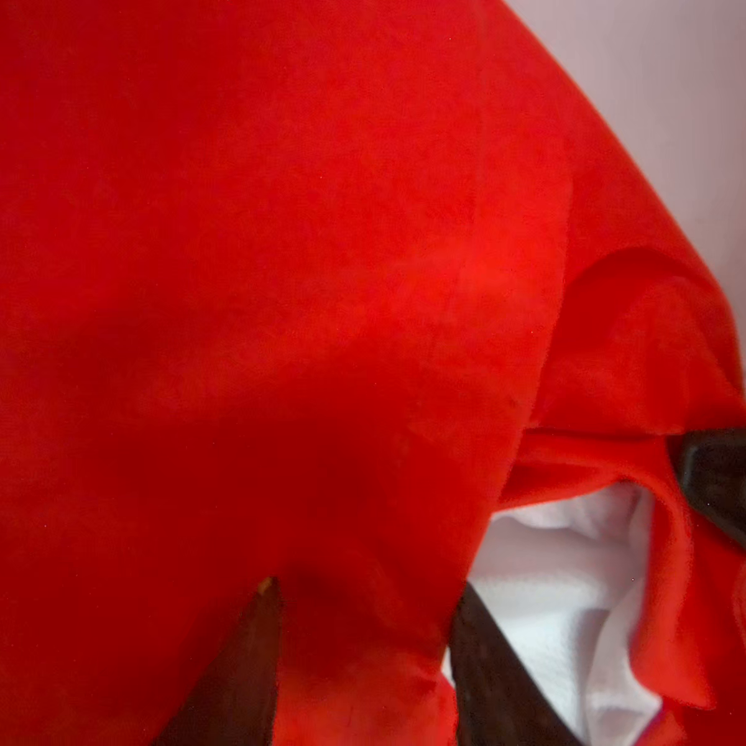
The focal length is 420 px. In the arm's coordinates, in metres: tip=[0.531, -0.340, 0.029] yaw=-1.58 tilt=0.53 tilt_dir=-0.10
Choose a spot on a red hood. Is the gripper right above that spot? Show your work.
Red hood: pixel (147, 322)
Going straight down, the gripper lands at: (357, 603)
Offset right in the image ≈ -0.048 m
Offset up in the image ≈ 0.060 m
Image right, in the arm's axes = (cos(yaw), sin(yaw)) = (cos(-1.58), sin(-1.58)) = (-0.009, -1.000)
Image up, in the arm's axes = (-sin(yaw), cos(yaw)) = (1.000, -0.009)
Move = offset right × image right + offset up × image up = -0.048 × (-0.009, -1.000) + 0.060 × (1.000, -0.009) = (0.060, 0.047) m
Target = tip + move = (0.531, -0.340) + (0.060, 0.047) = (0.591, -0.293) m
Length of the move = √(0.060² + 0.047²) = 0.076 m
Lined up (within 0.02 m)? 0.076 ≥ 0.02, so no
